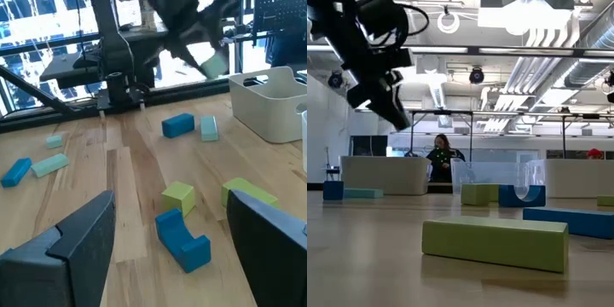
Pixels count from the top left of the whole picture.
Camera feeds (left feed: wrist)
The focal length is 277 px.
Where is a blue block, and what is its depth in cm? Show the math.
Pixel: (181, 241)
Opposite edges: (164, 213), (203, 264)
Apparent size = √((203 − 164)² + (264 − 213)²) = 64 px
Actual size ≈ 6.5 cm
Depth = focal length × actual size / apparent size = 277 × 6.5 / 64 = 28.1 cm
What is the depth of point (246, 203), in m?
0.091
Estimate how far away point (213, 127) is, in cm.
53.3
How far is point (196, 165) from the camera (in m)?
0.448
